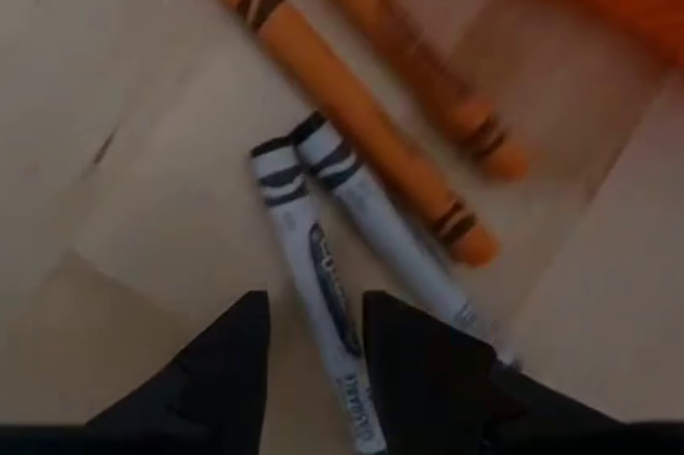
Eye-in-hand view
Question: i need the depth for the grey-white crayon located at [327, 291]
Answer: Around 10.5 cm.

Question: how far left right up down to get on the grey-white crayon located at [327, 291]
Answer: 0.1 cm to the right; 0.7 cm up.

